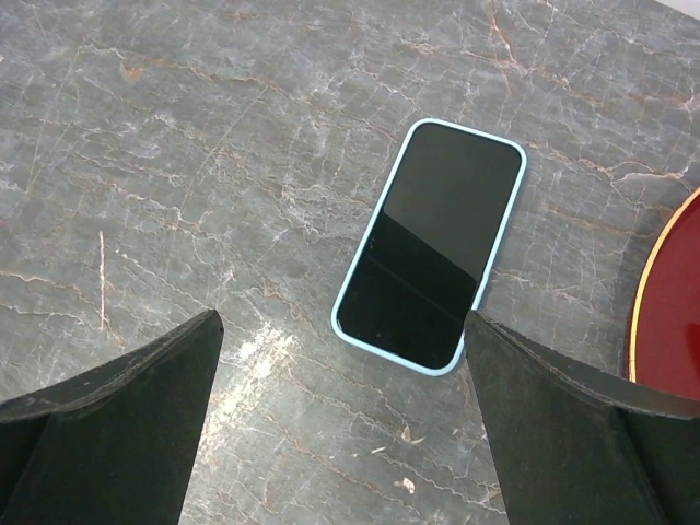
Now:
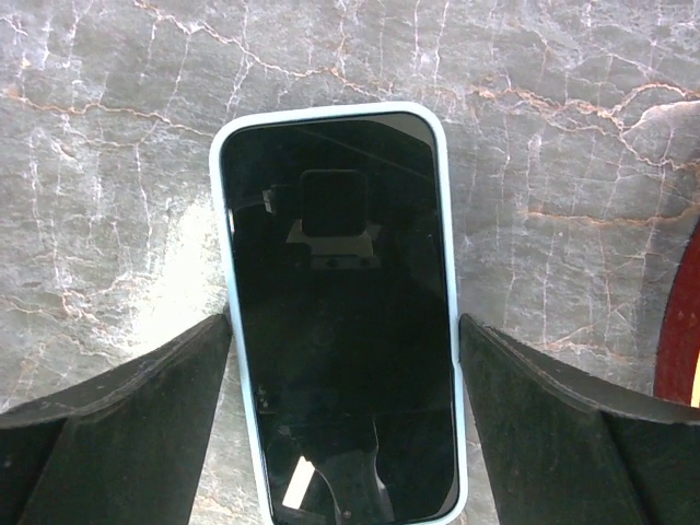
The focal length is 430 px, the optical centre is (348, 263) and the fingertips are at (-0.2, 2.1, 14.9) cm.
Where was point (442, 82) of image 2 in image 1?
[510, 136]
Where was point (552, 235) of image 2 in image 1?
[561, 225]
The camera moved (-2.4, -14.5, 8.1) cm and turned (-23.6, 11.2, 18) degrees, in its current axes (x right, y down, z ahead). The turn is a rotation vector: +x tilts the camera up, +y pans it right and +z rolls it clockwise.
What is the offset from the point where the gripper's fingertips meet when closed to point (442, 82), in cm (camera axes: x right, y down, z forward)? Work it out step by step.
Match in image 1: (510, 136)
Lens distortion: small
With the camera's turn undone = (510, 136) rotated by (23.6, -11.2, -18) degrees = (362, -128)
Shift in y = -128 - 82 = -210 px
Pixels from centre = -128 - 263 = -391 px
Depth = (focal length * move down - pixels from centre * move ahead) / shift = (430 * (-14.5) - (-391) * 8.1) / (-210) = (-6235 - (-3167.1)) / (-210) = -3067.9 / (-210) = 14.6 cm
Right of the camera = (x - centre x) * depth / focal length = (442 - 348) * 14.6 / 430 = 3.2 cm
Down from the camera = (y - centre y) * depth / focal length = (82 - 263) * 14.6 / 430 = -6.1 cm
From the fingertips = (right, down, depth) - fingertips = (3.2, -6.1, 14.6) - (-0.2, 2.1, 14.9) = (3.4, -8.2, -0.3) cm
Between the fingers? no
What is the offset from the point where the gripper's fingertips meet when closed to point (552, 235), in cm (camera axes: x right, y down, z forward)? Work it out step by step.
Match in image 1: (561, 225)
Lens distortion: small
With the camera's turn undone = (561, 225) rotated by (23.6, -11.2, -18) degrees = (437, -19)
Shift in y = -19 - 235 = -254 px
Pixels from centre = -19 - 263 = -282 px
Depth = (focal length * move down - pixels from centre * move ahead) / shift = (430 * (-14.5) - (-282) * 8.1) / (-254) = (-6235 - (-2284.2)) / (-254) = -3950.8 / (-254) = 15.6 cm
Right of the camera = (x - centre x) * depth / focal length = (552 - 348) * 15.6 / 430 = 7.4 cm
Down from the camera = (y - centre y) * depth / focal length = (235 - 263) * 15.6 / 430 = -1.0 cm
From the fingertips = (right, down, depth) - fingertips = (7.4, -1.0, 15.6) - (-0.2, 2.1, 14.9) = (7.6, -3.1, 0.7) cm
Between the fingers? no
